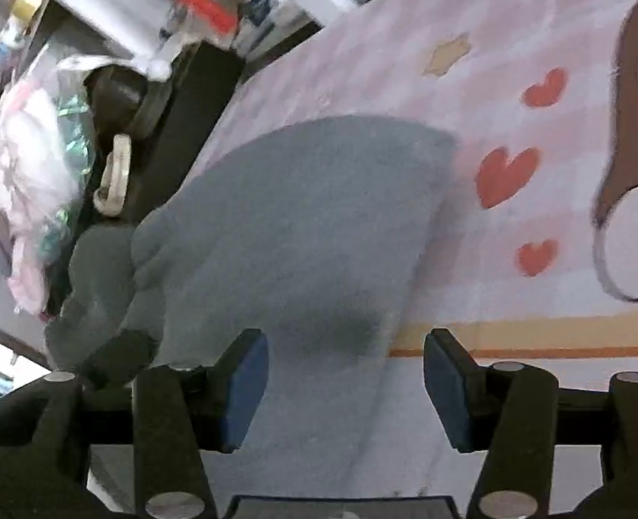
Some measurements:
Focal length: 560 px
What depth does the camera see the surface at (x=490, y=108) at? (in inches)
The camera is 10.7 inches from the surface at (x=490, y=108).
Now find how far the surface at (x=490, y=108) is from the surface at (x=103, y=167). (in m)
The distance is about 0.560 meters.
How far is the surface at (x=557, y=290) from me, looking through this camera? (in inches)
7.4 inches or so.
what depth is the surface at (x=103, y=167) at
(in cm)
69.3 centimeters, roughly.
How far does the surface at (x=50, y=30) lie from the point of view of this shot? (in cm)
Its depth is about 89.9 centimeters.
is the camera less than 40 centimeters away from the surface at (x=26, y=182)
Nope.
